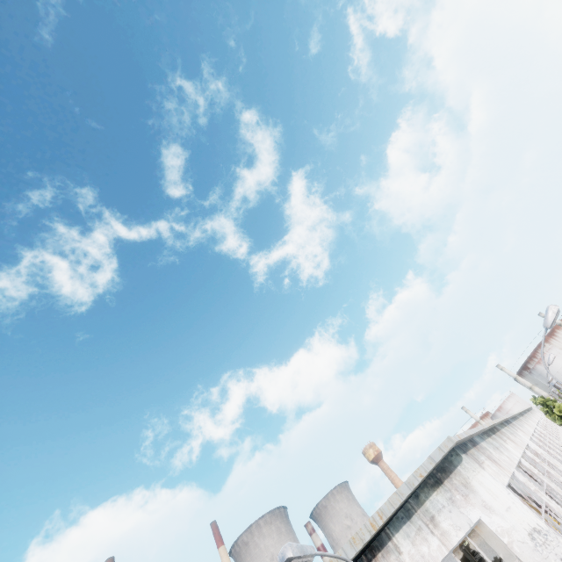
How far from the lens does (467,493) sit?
428 inches

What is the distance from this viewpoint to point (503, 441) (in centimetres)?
1772

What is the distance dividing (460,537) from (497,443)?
824 centimetres

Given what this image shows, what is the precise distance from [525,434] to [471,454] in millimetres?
19512

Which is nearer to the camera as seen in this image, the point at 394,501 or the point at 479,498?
the point at 479,498

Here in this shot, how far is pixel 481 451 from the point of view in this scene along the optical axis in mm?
13250

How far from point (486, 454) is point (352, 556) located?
7.66 metres

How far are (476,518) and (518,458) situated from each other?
27.2 ft

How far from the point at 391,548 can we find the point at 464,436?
566 cm

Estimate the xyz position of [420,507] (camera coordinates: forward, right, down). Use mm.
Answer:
(11719, 5804, 9430)

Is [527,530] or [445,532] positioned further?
[445,532]

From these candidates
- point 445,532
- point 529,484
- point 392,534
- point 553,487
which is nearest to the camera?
point 445,532

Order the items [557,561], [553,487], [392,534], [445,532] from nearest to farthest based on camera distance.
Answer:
[557,561] → [445,532] → [392,534] → [553,487]

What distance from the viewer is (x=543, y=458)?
21219mm

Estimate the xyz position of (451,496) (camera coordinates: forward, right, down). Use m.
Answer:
(11.16, 6.78, 8.56)

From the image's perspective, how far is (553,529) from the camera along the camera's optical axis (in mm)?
10438

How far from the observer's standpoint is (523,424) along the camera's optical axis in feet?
98.1

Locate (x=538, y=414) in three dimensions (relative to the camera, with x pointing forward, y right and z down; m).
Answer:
(56.03, 51.39, 26.53)

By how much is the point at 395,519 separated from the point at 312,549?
8180 mm

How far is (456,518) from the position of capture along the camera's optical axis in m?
10.9

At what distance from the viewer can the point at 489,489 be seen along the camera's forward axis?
10.5m

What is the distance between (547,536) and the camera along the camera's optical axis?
928 centimetres

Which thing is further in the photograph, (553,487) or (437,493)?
(553,487)
